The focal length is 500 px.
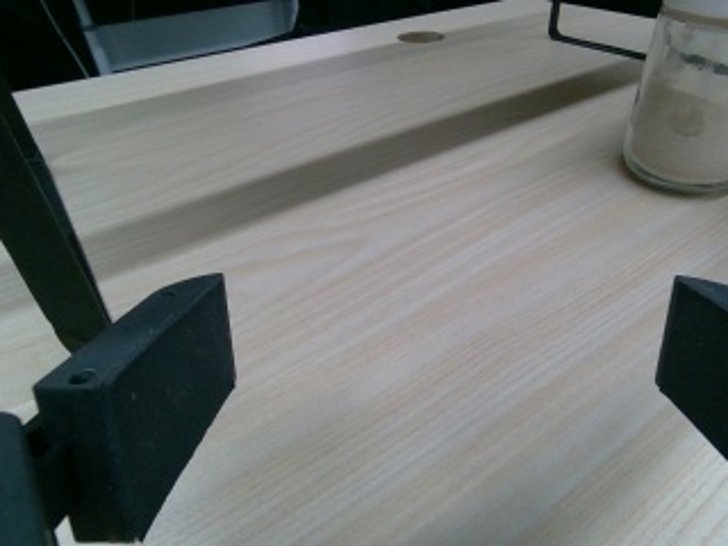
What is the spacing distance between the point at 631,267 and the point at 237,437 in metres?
0.14

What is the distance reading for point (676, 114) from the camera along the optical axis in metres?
0.18

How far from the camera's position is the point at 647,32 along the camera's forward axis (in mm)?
425

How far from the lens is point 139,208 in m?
0.22

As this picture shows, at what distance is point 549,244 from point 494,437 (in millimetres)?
88

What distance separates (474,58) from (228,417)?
0.35m

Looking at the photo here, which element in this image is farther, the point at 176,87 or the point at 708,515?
the point at 176,87

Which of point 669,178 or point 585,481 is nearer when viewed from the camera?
point 585,481

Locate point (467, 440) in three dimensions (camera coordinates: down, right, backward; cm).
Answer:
(4.1, 2.6, -12.0)

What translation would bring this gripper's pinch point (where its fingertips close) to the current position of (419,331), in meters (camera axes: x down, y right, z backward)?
(0.010, -0.001, -0.039)

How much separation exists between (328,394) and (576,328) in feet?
0.25

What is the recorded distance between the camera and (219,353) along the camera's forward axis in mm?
94

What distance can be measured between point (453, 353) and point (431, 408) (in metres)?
0.02

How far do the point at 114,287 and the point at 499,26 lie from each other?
1.429 ft

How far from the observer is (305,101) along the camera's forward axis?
0.32 m

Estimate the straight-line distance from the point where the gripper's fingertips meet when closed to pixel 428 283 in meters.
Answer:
0.06

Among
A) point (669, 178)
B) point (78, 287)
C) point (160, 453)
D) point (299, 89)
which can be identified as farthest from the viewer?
point (299, 89)

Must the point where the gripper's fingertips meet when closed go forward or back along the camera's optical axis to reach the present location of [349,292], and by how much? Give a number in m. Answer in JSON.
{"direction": "forward", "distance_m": 0.055}

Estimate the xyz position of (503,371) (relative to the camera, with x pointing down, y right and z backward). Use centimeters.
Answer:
(2.8, 3.9, -13.6)

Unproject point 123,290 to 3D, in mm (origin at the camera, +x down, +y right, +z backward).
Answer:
(6, -82, -176)

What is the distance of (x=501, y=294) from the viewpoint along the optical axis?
0.16 metres

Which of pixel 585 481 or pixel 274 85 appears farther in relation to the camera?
pixel 274 85

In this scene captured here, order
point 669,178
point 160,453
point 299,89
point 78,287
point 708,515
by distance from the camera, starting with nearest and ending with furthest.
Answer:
point 160,453 < point 708,515 < point 78,287 < point 669,178 < point 299,89

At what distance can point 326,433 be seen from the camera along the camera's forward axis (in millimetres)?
125

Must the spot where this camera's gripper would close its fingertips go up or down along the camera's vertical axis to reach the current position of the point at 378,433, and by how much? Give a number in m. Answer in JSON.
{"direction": "down", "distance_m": 0.033}

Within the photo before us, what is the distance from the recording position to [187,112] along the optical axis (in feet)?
1.02

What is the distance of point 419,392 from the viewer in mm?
133
